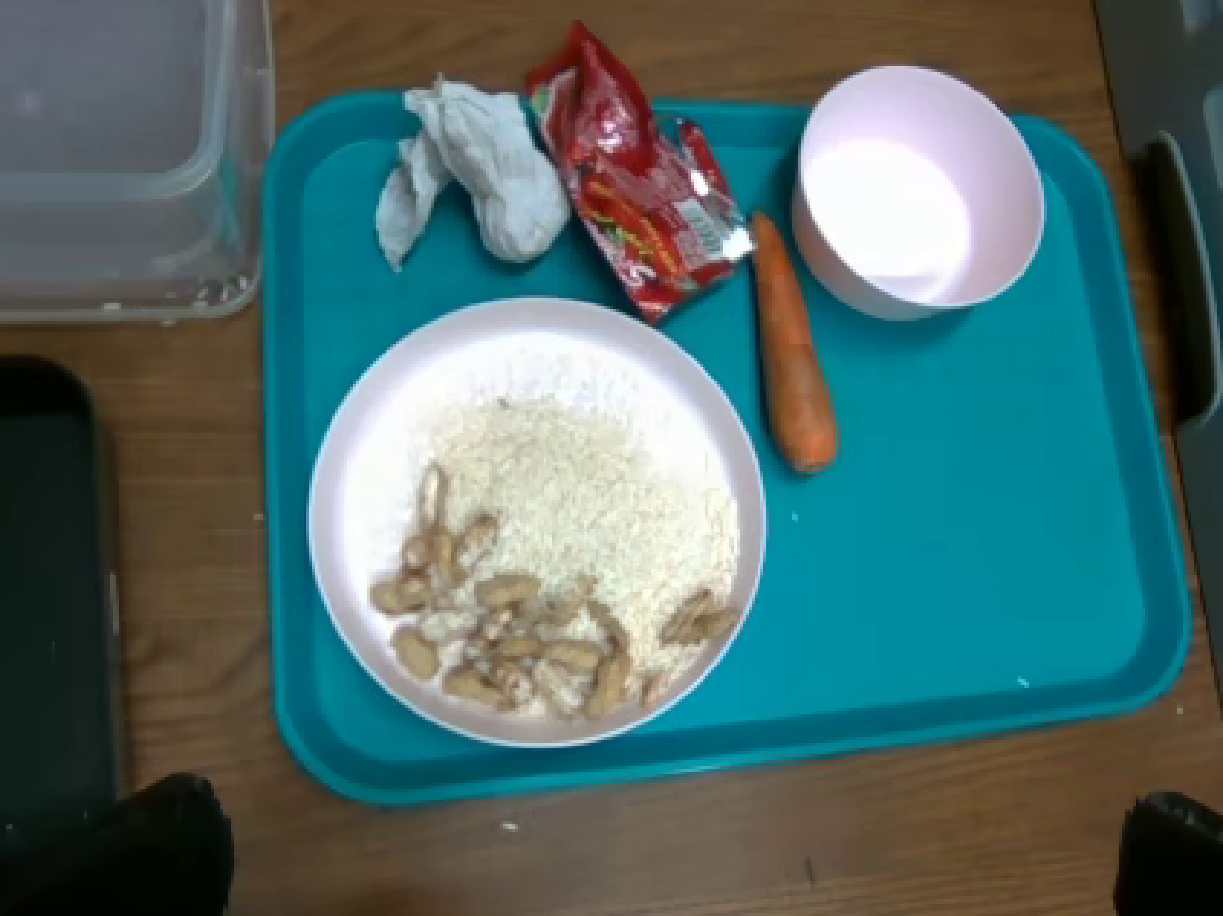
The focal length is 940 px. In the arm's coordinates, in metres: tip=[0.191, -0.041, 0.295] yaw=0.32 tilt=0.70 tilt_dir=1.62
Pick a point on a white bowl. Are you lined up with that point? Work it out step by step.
White bowl: pixel (920, 195)
Where the gripper would land if lowered vertically: (511, 729)
Offset right in the image ≈ 0.188 m
Offset up in the image ≈ 0.259 m
Image right, in the arm's axes = (cos(yaw), sin(yaw)) = (cos(0.32), sin(0.32)) = (0.949, 0.315)
Image up, in the arm's axes = (-sin(yaw), cos(yaw)) = (-0.315, 0.949)
Move = offset right · image right + offset up · image up = 0.188 · (0.949, 0.315) + 0.259 · (-0.315, 0.949) = (0.097, 0.305) m
New position = tip + move = (0.191, -0.041) + (0.097, 0.305) = (0.288, 0.264) m
Distance to move = √(0.097² + 0.305²) = 0.320 m
Lined up (within 0.02 m)? 0.320 ≥ 0.02, so no
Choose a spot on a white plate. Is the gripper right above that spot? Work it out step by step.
White plate: pixel (510, 319)
Where the gripper would land if lowered vertically: (511, 729)
Offset right in the image ≈ -0.009 m
Offset up in the image ≈ 0.169 m
Image right, in the arm's axes = (cos(yaw), sin(yaw)) = (cos(0.32), sin(0.32)) = (0.949, 0.315)
Image up, in the arm's axes = (-sin(yaw), cos(yaw)) = (-0.315, 0.949)
Move = offset right · image right + offset up · image up = -0.009 · (0.949, 0.315) + 0.169 · (-0.315, 0.949) = (-0.062, 0.158) m
New position = tip + move = (0.191, -0.041) + (-0.062, 0.158) = (0.129, 0.117) m
Distance to move = √((-0.062)² + 0.158²) = 0.170 m
Lined up (within 0.02 m)? 0.170 ≥ 0.02, so no
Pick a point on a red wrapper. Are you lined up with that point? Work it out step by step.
Red wrapper: pixel (646, 180)
Where the gripper would land if lowered vertically: (511, 729)
Offset right in the image ≈ 0.048 m
Offset up in the image ≈ 0.244 m
Image right, in the arm's axes = (cos(yaw), sin(yaw)) = (cos(0.32), sin(0.32)) = (0.949, 0.315)
Image up, in the arm's axes = (-sin(yaw), cos(yaw)) = (-0.315, 0.949)
Move = offset right · image right + offset up · image up = 0.048 · (0.949, 0.315) + 0.244 · (-0.315, 0.949) = (-0.031, 0.247) m
New position = tip + move = (0.191, -0.041) + (-0.031, 0.247) = (0.160, 0.206) m
Distance to move = √((-0.031)² + 0.247²) = 0.249 m
Lined up (within 0.02 m)? 0.249 ≥ 0.02, so no
